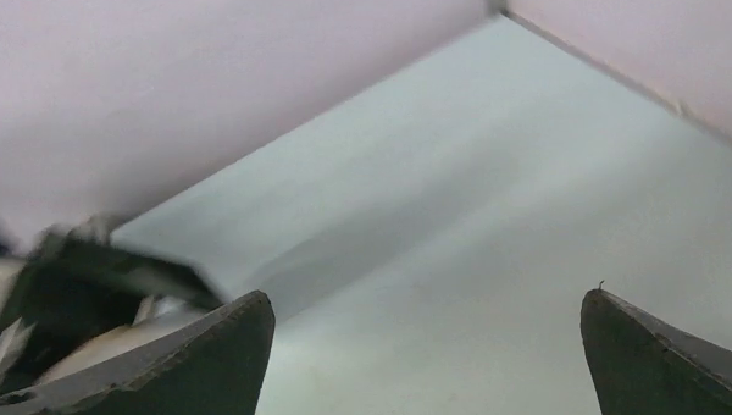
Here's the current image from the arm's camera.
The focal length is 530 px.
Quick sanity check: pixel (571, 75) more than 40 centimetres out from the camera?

Yes

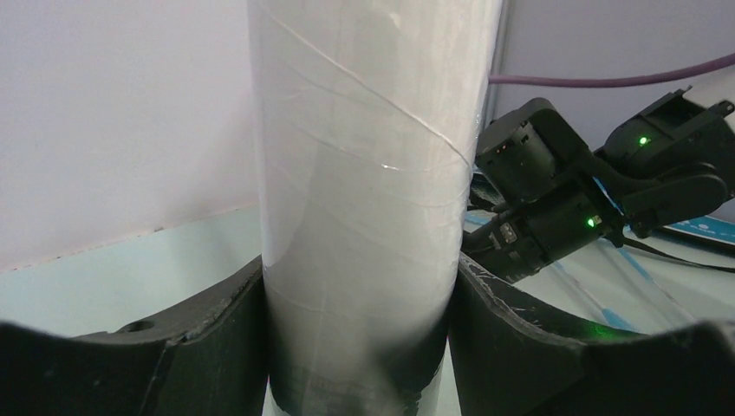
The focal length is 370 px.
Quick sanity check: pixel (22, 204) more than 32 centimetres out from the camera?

Yes

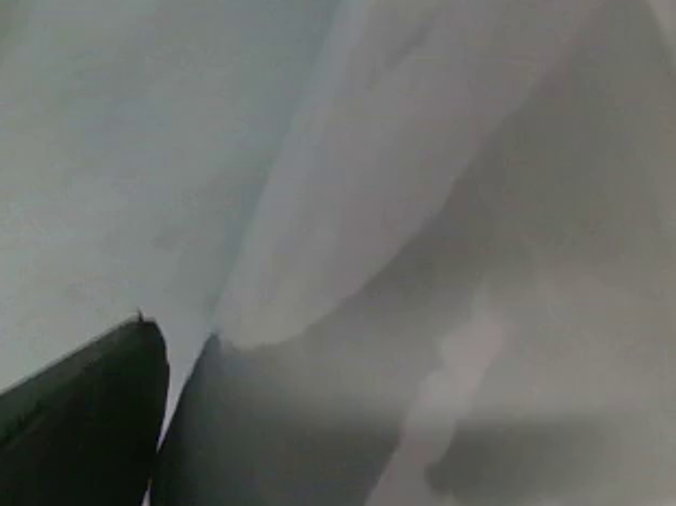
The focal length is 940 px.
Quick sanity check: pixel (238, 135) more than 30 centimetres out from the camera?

No

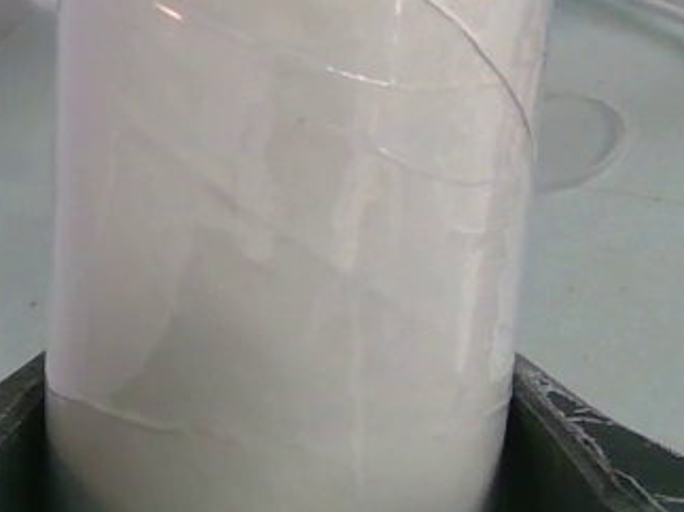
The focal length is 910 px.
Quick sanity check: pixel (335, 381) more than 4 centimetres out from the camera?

Yes

